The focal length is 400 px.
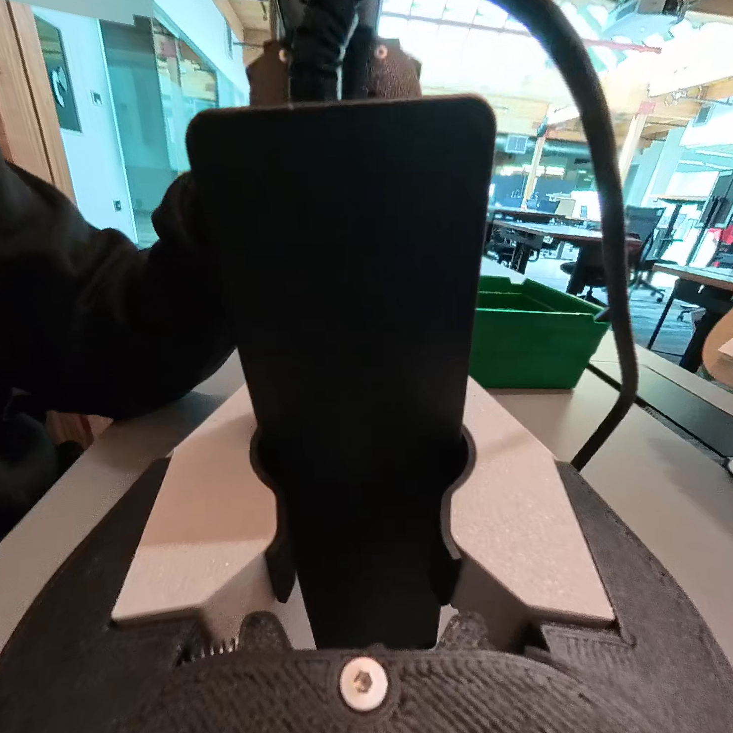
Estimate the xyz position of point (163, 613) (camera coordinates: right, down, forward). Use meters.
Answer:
(-0.031, 0.038, 0.057)

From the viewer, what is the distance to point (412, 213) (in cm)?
7.1

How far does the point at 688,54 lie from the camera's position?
17.394 feet

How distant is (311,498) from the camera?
0.320ft

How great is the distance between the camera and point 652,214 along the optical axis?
3.690 m

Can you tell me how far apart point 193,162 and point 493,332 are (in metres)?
0.429

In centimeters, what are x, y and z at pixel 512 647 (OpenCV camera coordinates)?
(2.4, 4.7, 6.2)

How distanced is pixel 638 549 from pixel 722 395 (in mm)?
655

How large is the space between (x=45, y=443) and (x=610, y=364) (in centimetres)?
72.6

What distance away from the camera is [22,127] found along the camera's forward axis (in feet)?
2.312

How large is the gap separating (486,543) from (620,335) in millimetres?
69

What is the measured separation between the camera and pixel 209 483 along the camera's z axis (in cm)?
8.2

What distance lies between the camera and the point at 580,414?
461 millimetres

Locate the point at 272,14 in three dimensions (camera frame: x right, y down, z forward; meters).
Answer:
(-1.041, -3.867, 4.859)

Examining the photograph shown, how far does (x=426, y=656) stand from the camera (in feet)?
0.160

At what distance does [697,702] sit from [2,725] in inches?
3.44

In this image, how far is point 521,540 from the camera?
7.0cm

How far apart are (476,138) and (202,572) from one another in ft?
0.272
